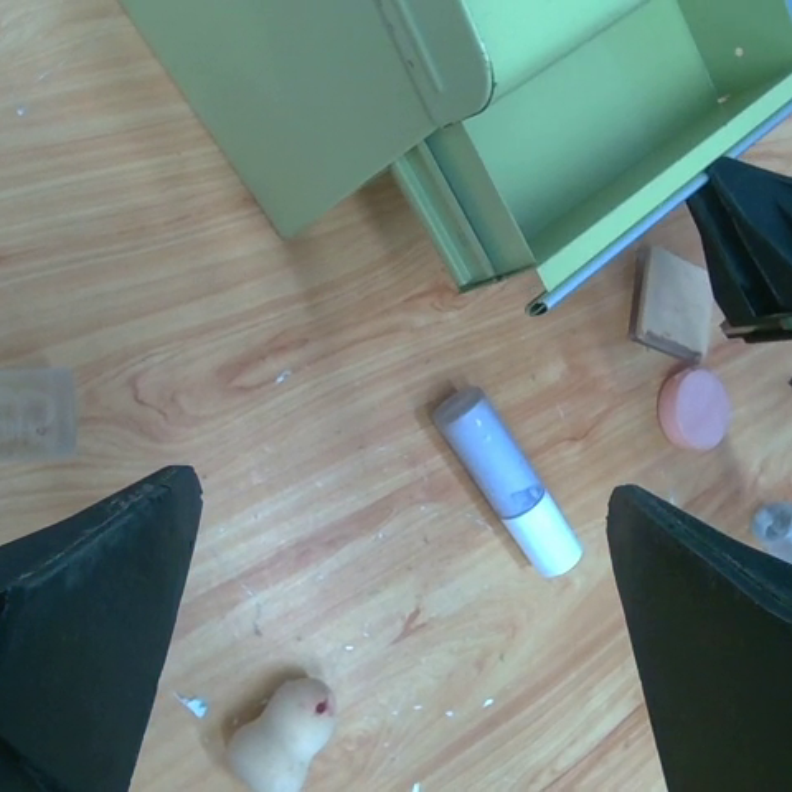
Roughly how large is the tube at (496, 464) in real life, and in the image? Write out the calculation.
Physical size ≈ 11.9 cm
Edge pixels: (452, 397), (566, 571)
Size in pixels = √((566 − 452)² + (571 − 397)²) = 208 px
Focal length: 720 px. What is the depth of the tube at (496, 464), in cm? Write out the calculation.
Depth = focal length × physical size / size in pixels = 720 × 11.9 / 208 = 41.2 cm
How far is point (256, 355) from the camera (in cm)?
35.1
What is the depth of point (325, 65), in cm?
25.7
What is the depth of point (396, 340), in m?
0.390
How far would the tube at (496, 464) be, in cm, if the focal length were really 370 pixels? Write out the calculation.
Depth = focal length × physical size / size in pixels = 370 × 11.9 / 208 = 21.2 cm
